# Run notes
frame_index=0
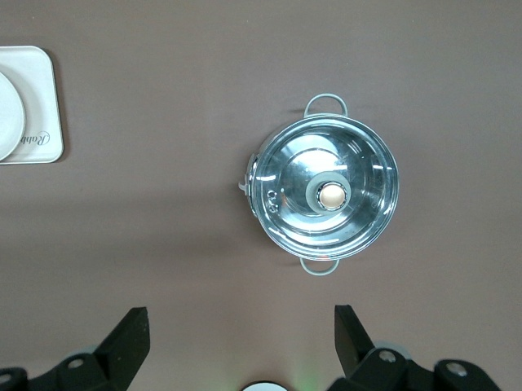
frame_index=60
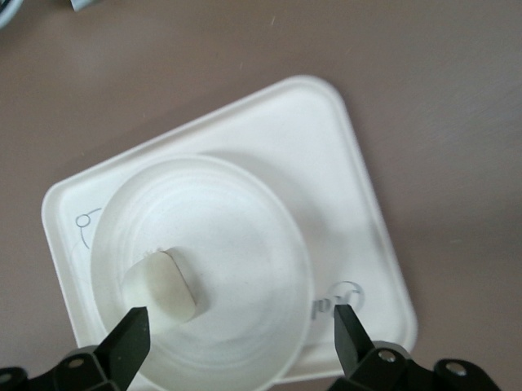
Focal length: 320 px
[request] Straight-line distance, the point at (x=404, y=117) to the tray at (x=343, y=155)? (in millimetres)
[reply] About 50 millimetres, straight-line.
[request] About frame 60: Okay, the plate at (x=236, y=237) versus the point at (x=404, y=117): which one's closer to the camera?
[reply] The closer one is the point at (x=404, y=117).
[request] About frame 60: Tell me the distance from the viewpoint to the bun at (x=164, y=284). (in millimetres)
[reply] Close to 256 millimetres.
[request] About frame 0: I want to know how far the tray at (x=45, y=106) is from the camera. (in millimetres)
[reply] Roughly 612 millimetres.
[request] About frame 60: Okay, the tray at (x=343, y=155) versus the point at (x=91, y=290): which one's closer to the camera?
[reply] The tray at (x=343, y=155) is in front.
